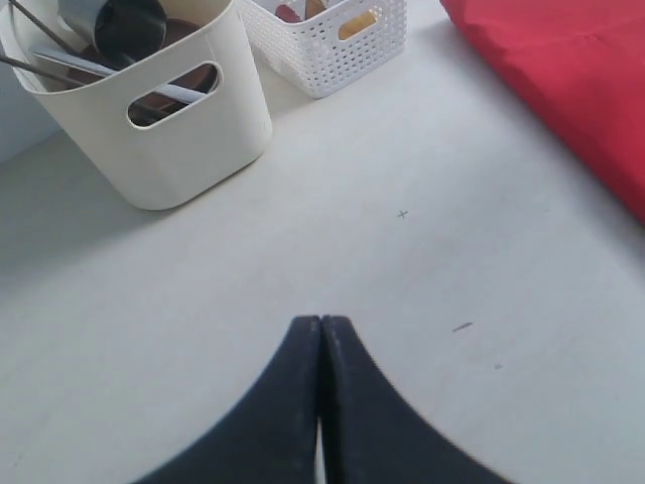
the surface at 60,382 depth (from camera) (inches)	14
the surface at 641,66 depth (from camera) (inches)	17
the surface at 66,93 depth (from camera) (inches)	13
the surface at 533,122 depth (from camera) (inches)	17
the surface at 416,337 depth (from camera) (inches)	13
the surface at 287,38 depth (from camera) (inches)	19
